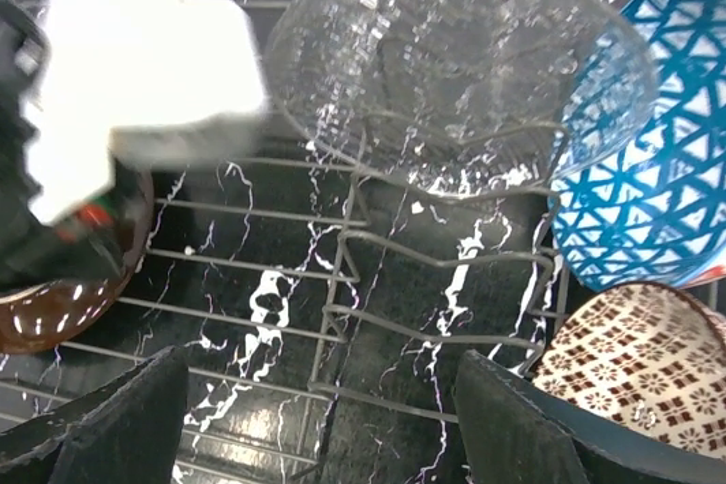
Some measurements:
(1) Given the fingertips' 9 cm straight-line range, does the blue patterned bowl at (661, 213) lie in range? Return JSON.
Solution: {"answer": false}
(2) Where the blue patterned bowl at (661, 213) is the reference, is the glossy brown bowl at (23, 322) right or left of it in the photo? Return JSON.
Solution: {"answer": "left"}
